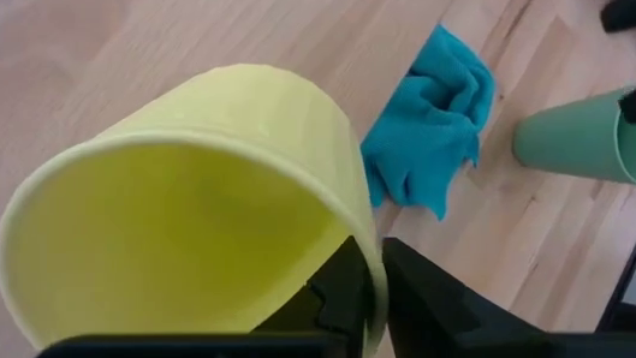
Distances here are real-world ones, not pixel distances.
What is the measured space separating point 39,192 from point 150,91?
0.094 metres

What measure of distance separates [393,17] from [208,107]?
5.65 inches

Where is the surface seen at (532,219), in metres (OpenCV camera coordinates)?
(0.241, 0.045, 0.423)

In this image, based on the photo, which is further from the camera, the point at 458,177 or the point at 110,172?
the point at 458,177

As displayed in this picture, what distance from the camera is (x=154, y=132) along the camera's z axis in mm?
73

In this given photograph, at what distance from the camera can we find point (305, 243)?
0.494 ft

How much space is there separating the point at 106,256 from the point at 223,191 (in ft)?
0.172

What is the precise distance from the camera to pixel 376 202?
1.145 feet

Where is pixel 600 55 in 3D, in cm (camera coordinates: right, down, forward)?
(33.8, -14.8, 44.6)

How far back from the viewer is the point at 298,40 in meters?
0.188

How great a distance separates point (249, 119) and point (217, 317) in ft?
0.239

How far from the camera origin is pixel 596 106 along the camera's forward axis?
31.6cm

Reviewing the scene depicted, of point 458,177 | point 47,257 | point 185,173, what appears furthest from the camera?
point 458,177

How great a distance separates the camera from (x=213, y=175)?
0.515 feet

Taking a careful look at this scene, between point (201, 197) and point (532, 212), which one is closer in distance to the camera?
point (201, 197)

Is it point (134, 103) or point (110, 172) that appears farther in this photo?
point (134, 103)

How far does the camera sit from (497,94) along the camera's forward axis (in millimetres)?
402

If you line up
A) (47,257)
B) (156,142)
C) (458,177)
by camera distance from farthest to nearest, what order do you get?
(458,177) > (47,257) > (156,142)

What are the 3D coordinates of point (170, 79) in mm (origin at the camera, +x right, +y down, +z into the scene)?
(-63, -43, 172)

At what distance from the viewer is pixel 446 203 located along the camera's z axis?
38.8 centimetres

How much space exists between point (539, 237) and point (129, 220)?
43.7cm

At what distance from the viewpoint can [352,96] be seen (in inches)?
7.75

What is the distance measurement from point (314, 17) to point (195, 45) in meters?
0.058
